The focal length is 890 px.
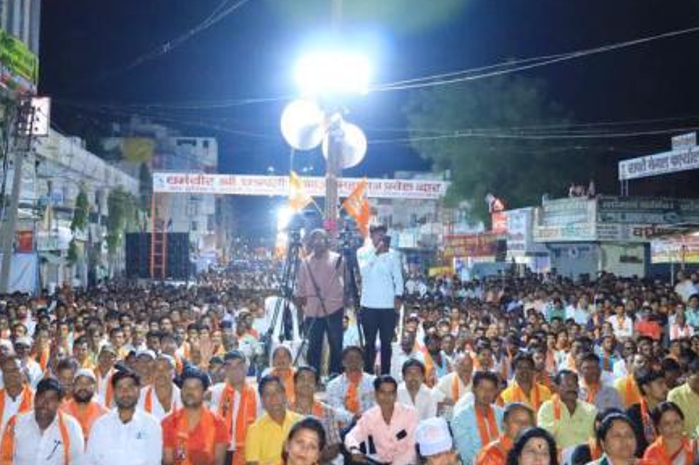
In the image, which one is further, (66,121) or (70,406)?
(66,121)

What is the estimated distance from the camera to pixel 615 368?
34.4ft

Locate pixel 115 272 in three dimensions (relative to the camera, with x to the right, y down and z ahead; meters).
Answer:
(-10.78, 1.82, 40.50)

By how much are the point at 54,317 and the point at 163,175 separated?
44.9 ft

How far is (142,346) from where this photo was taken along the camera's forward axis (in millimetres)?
10502

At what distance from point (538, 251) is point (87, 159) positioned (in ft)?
53.9

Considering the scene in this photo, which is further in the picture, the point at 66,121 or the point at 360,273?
the point at 66,121

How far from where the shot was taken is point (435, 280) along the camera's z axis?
104 feet

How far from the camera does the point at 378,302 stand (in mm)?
10510

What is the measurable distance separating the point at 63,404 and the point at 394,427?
255cm

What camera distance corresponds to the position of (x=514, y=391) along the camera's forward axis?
820 centimetres

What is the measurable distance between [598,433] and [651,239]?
71.1 ft

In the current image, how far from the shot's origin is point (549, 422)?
7.34 meters

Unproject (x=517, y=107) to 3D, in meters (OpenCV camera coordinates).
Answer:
(8.51, -6.40, 45.94)

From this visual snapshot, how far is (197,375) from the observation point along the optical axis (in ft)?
21.7

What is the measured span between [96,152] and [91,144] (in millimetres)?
626

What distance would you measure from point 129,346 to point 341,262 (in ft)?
9.63

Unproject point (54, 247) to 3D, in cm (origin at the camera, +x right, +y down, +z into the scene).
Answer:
(-1002, 52, 2968)

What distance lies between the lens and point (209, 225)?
237 feet

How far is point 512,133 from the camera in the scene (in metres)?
43.6

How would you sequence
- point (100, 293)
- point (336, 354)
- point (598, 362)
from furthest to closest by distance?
point (100, 293), point (336, 354), point (598, 362)

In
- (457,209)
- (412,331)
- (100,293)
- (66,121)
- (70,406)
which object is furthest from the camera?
(457,209)

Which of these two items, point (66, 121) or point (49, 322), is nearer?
point (49, 322)
